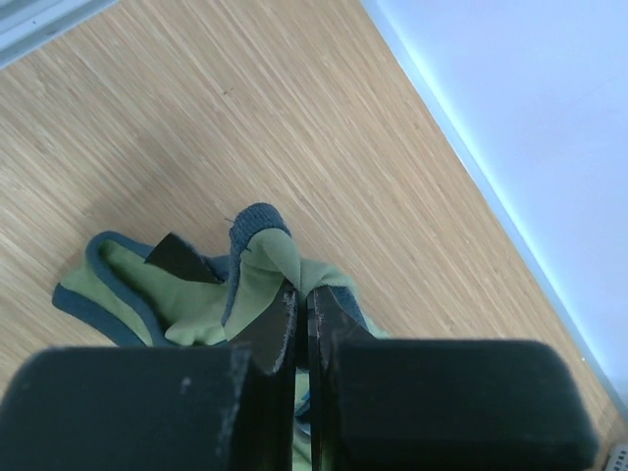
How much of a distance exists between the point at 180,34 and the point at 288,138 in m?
0.135

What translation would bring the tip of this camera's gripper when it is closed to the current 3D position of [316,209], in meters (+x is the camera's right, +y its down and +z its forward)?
(0.005, -0.048, 0.257)

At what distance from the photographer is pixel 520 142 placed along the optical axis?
45.8cm

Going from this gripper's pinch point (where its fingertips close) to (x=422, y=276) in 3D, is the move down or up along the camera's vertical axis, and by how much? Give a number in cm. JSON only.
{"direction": "down", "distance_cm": 2.9}

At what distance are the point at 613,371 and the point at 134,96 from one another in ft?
2.645

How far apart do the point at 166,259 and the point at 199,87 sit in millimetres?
163

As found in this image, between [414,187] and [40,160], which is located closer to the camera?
[40,160]

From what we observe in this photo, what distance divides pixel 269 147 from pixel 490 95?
26.5cm

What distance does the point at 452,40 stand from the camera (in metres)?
0.426

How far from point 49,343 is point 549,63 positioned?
1.681ft

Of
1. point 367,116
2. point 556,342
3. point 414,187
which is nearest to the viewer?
point 367,116

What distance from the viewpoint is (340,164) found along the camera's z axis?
42.0 cm

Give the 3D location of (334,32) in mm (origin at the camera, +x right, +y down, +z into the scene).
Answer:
(21, -225, 420)

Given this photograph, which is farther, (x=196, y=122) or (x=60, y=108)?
(x=196, y=122)

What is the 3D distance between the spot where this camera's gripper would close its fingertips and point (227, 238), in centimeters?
22.7

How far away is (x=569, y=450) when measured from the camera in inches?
1.14

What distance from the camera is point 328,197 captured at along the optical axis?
413 mm

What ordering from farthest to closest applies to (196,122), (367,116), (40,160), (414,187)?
(414,187)
(367,116)
(196,122)
(40,160)

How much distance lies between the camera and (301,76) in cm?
40.1

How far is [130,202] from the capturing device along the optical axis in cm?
32.4

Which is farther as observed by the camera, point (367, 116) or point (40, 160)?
point (367, 116)

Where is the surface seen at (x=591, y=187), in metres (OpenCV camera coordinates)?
(0.318, -0.057, 0.438)

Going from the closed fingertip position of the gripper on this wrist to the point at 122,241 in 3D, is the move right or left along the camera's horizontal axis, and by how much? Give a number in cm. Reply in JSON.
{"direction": "left", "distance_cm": 15.2}

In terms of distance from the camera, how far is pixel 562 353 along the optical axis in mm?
603

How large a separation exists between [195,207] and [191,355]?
1.091ft

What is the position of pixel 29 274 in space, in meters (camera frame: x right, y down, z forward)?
(-0.218, 0.028, 0.291)

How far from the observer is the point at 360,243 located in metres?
0.431
